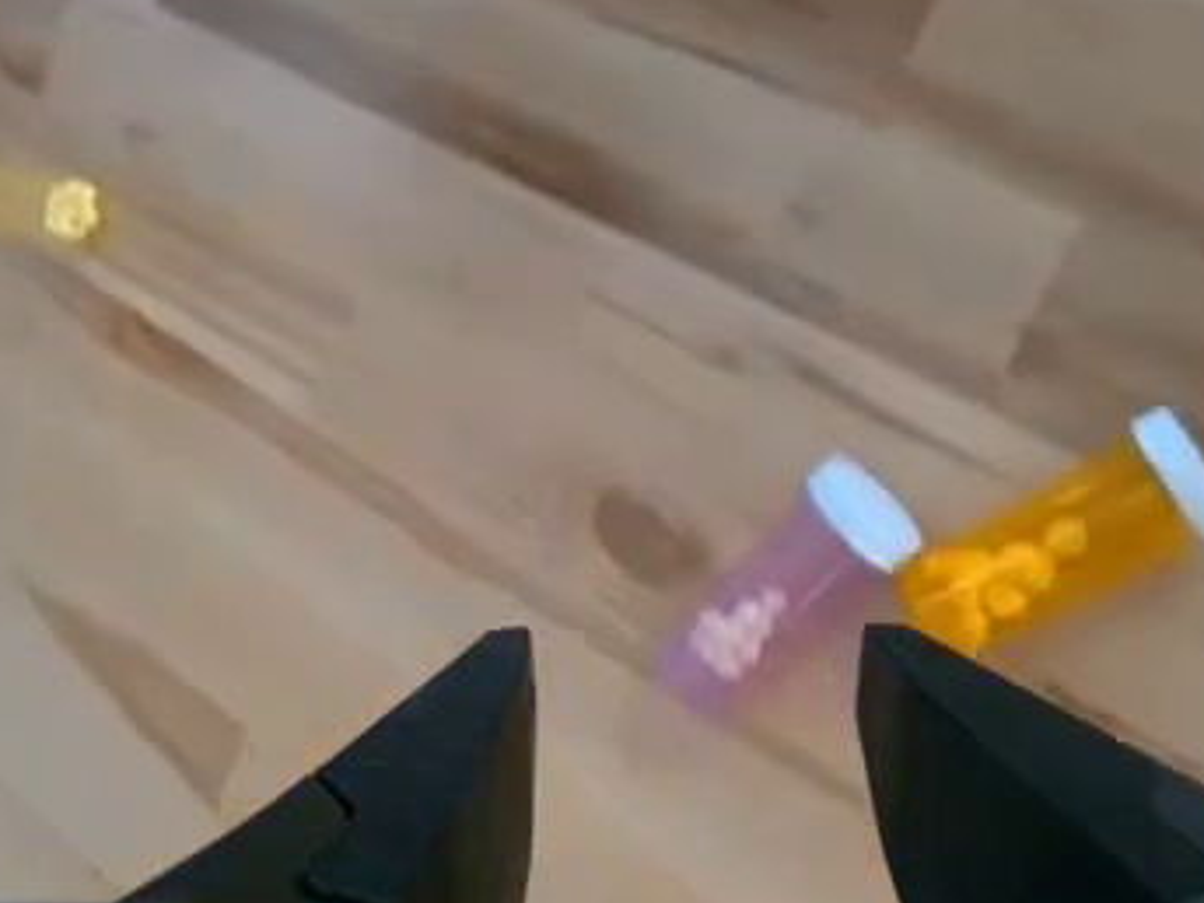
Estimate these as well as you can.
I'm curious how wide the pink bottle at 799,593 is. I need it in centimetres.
2.5

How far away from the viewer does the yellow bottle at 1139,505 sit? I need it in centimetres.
21.9

